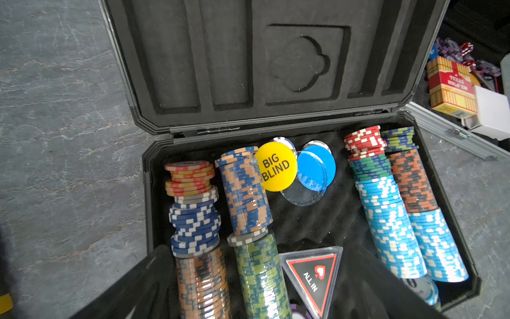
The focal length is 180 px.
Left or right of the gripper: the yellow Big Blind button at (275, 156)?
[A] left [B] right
[B] right
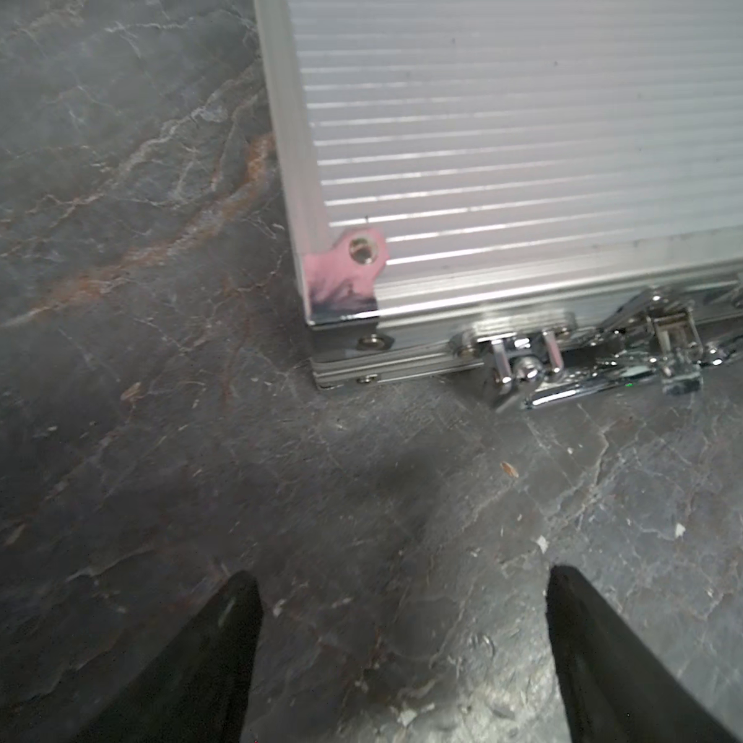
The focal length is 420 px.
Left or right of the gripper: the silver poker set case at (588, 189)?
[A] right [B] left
[A] right
